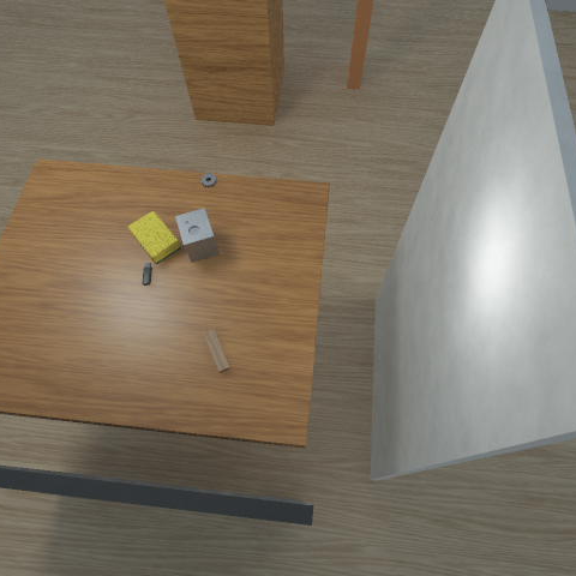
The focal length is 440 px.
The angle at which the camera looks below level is 64 deg.
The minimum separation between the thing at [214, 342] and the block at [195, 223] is 7.0 inches.
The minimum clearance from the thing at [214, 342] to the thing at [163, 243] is 8.3 inches.
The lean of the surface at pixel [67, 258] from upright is 90 deg.
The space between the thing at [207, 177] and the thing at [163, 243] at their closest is 5.5 inches.
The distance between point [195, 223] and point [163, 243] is 3.6 inches.
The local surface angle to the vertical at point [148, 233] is 90 deg.
